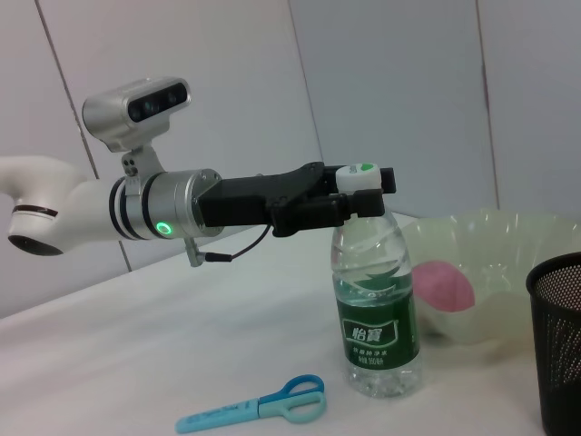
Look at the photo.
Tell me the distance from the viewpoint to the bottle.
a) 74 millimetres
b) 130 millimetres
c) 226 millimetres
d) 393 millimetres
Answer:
d) 393 millimetres
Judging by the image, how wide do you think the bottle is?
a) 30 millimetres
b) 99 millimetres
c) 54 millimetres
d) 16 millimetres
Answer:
c) 54 millimetres
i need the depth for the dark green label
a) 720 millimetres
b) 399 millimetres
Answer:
b) 399 millimetres
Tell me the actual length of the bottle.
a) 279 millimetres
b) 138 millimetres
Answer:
b) 138 millimetres
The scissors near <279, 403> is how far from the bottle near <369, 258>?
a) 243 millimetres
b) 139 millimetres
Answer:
b) 139 millimetres
